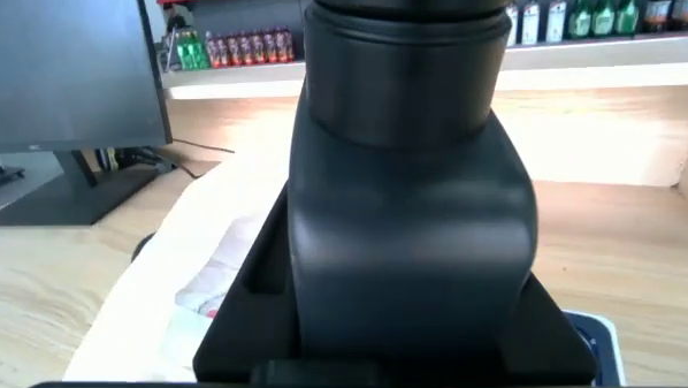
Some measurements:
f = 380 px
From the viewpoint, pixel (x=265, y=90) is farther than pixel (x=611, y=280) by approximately 15 cm.
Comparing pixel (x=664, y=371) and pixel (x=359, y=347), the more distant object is pixel (x=664, y=371).
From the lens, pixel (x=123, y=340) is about 32 cm away.
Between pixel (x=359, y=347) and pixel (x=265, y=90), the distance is 49 cm.
